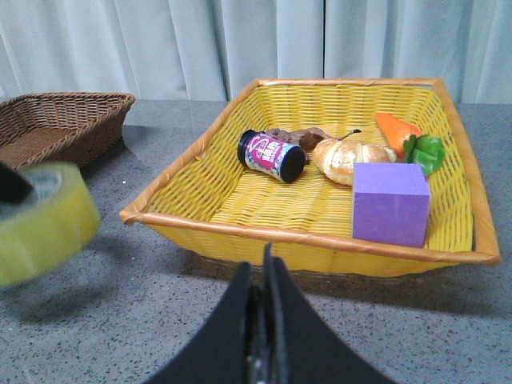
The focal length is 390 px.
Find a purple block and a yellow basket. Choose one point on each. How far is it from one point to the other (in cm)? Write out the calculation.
Purple block: pixel (392, 192), depth: about 33.0 cm
Yellow basket: pixel (219, 208), depth: about 44.2 cm
Offset in the image plane: about 15.5 cm
Depth offset = 44.2 - 33.0 = 11.2 cm
Distance = sqrt(offset in the image plane^2 + depth offset^2) = sqrt(15.5^2 + 11.2^2) = 19.1 cm
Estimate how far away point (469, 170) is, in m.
0.358
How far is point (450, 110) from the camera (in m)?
0.470
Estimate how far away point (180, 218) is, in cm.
32.5
